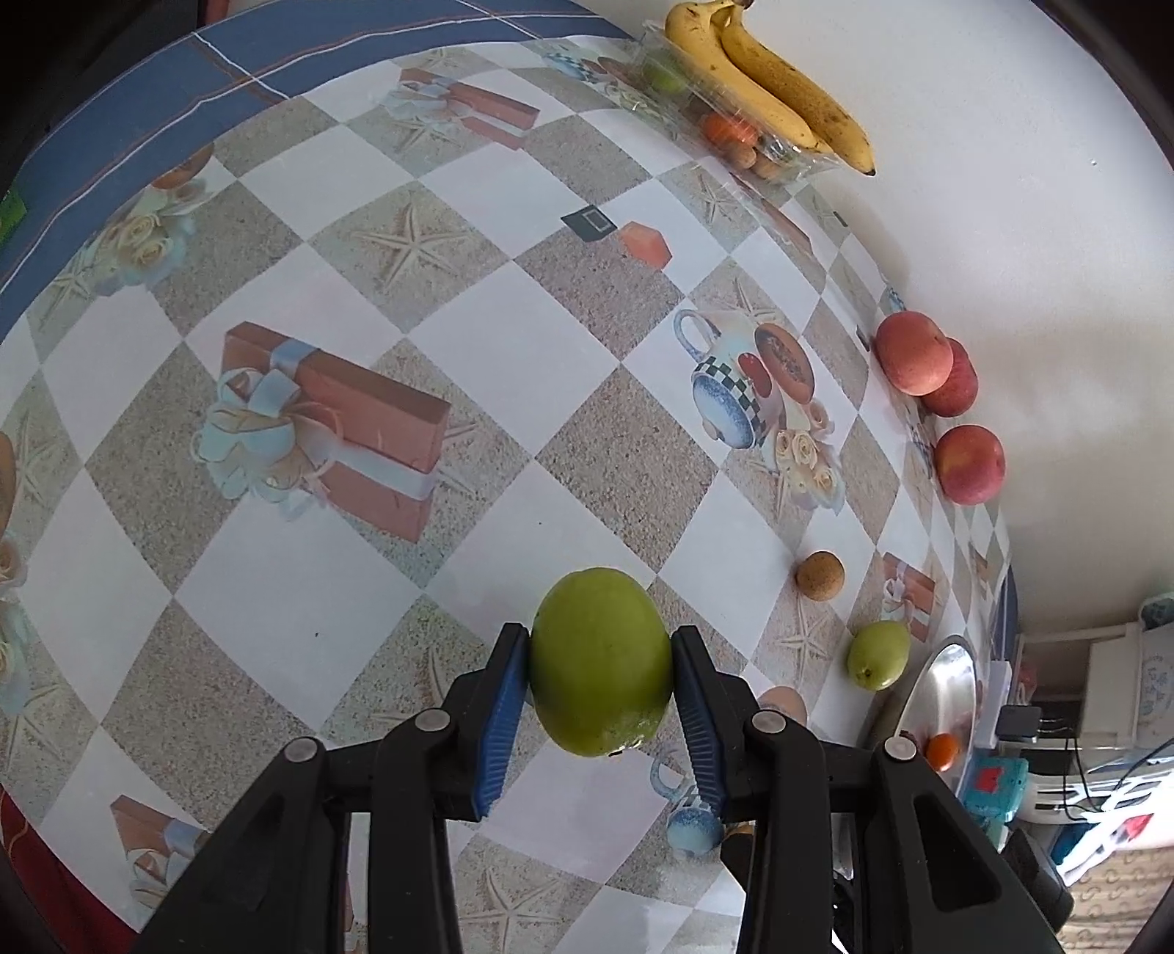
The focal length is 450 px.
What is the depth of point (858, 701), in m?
0.24
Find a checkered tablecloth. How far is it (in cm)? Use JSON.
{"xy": [307, 609], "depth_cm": 11.9}
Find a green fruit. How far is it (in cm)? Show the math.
Position in the image: (602, 660)
Edge pixels: (528, 666), (671, 657)
Size in pixels = sqrt((671 - 528)**2 + (666 - 657)**2) = 143 px
Physical size ~ 3.4 cm
Distance = focal length * physical size / size in pixels = 450 * 3.4 / 143 = 10.7 cm
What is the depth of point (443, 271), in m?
0.15
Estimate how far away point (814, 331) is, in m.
0.26
